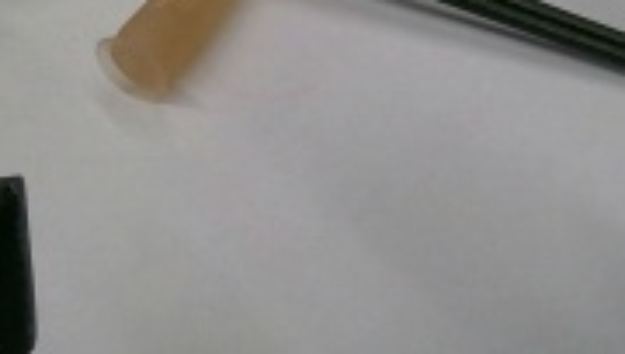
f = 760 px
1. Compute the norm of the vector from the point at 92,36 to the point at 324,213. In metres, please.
The segment joining the point at 92,36 and the point at 324,213 has a length of 0.09 meters.
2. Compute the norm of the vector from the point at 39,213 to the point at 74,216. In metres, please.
The segment joining the point at 39,213 and the point at 74,216 has a length of 0.01 meters.
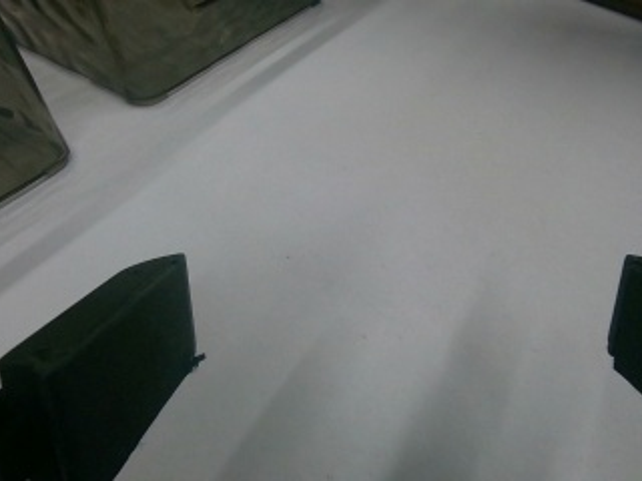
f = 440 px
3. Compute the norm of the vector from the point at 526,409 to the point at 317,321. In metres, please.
The segment joining the point at 526,409 and the point at 317,321 has a length of 0.07 meters.
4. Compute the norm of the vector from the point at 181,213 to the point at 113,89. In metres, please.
The segment joining the point at 181,213 and the point at 113,89 has a length of 0.08 meters.
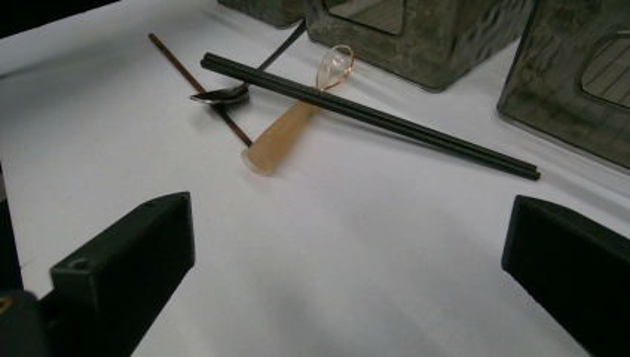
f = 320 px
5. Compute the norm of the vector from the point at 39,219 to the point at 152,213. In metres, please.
The segment joining the point at 39,219 and the point at 152,213 has a length of 0.18 meters.
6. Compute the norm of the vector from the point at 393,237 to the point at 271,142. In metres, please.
The segment joining the point at 393,237 and the point at 271,142 has a length of 0.09 meters.
